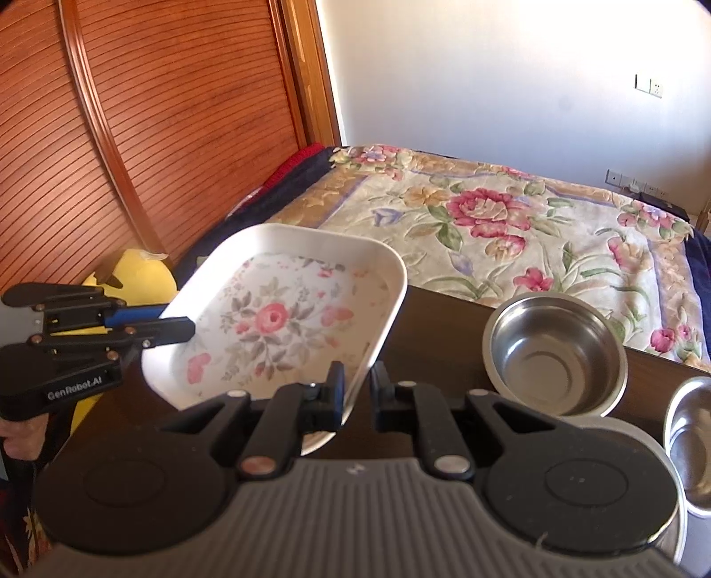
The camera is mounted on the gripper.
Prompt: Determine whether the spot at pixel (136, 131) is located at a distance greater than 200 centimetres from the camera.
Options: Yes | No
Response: No

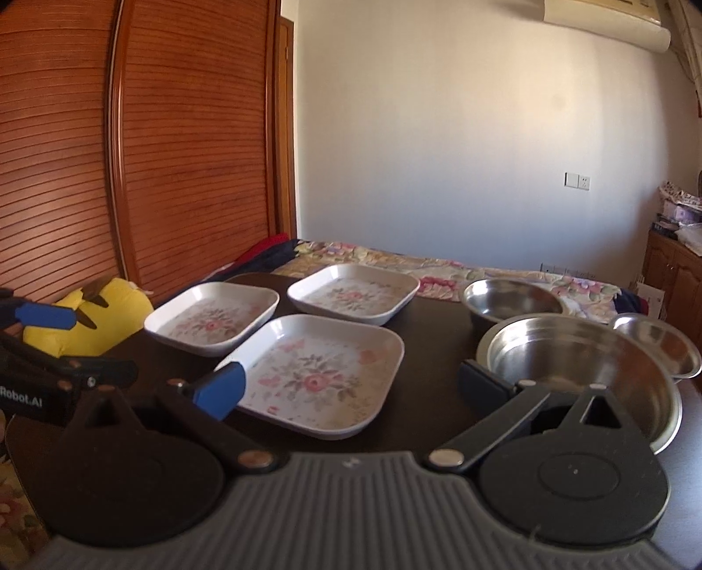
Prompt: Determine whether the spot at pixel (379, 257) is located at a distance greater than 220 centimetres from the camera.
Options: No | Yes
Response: No

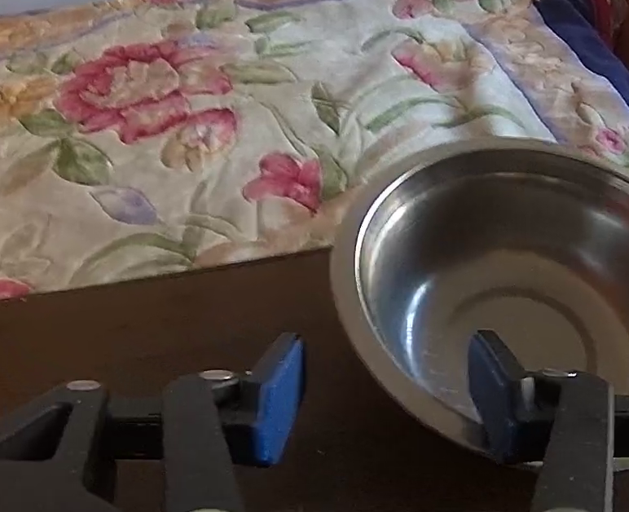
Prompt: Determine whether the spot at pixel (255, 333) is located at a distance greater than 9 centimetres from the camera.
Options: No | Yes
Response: Yes

